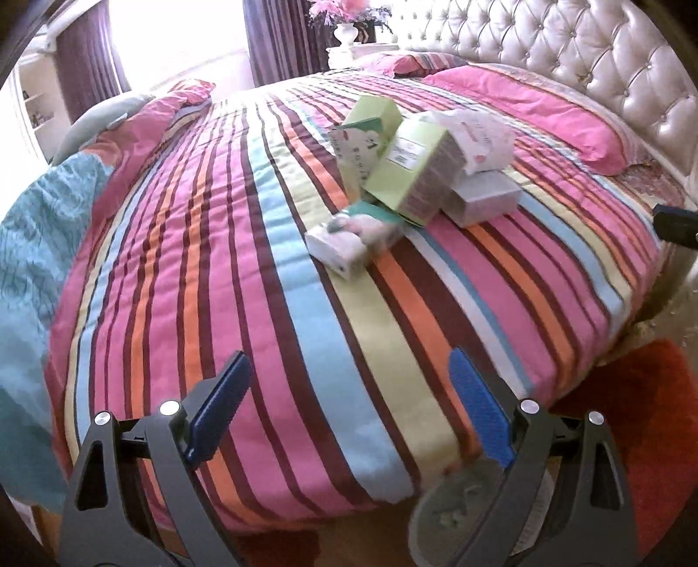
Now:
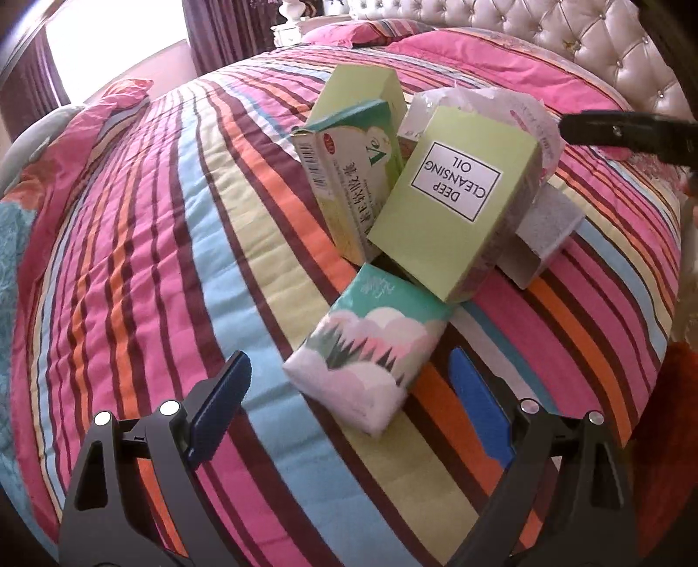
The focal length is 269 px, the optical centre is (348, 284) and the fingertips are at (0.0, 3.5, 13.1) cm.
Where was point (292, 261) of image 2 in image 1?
[320, 203]
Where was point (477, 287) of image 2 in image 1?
[425, 217]
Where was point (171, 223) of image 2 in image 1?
[243, 183]
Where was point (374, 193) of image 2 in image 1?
[368, 164]
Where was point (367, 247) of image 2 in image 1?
[363, 194]
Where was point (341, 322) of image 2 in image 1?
[340, 217]
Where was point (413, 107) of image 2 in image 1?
[404, 122]
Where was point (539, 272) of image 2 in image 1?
[475, 219]
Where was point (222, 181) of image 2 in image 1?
[282, 163]
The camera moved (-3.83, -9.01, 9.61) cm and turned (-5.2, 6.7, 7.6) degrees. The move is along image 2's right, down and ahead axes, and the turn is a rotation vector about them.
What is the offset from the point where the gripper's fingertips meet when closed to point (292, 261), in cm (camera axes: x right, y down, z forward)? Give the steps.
Match in image 1: (320, 203)
Lens distortion: small
With the camera's turn undone = (320, 203) rotated by (5.2, -6.7, -7.6) degrees = (273, 180)
Disparity in y = 180 − 261 = -81 px
Pixels from centre = 180 − 284 = -104 px
Depth = (focal length × move down − pixels from centre × move ahead) / disparity = (269 × (-9.01) − (-104) × 9.61) / (-81) = (-2423.69 − (-999.44)) / (-81) = -1424.25 / (-81) = 17.6 cm
Right of the camera = (x − centre x) × depth / focal length = (292 − 348) × 17.6 / 269 = -3.7 cm
Down from the camera = (y − centre y) × depth / focal length = (261 − 284) × 17.6 / 269 = -1.5 cm
Offset = (right, down, depth) − fingertips = (-3.7, -1.5, 17.6) − (0.0, 3.5, 13.1) = (-3.7, -5.0, 4.5) cm
Between the fingers? no
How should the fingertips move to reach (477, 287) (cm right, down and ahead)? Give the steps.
Match in image 1: (425, 217)
Lens distortion: too large to triangulate
Depth ≈ 13.6 cm
Right of the camera ≈ 7.1 cm
Down from the camera ≈ 0.2 cm
Offset = (right, down, depth) − fingertips = (7.1, 0.2, 13.6) − (0.0, 3.5, 13.1) = (7.1, -3.3, 0.5) cm
Between the fingers? no
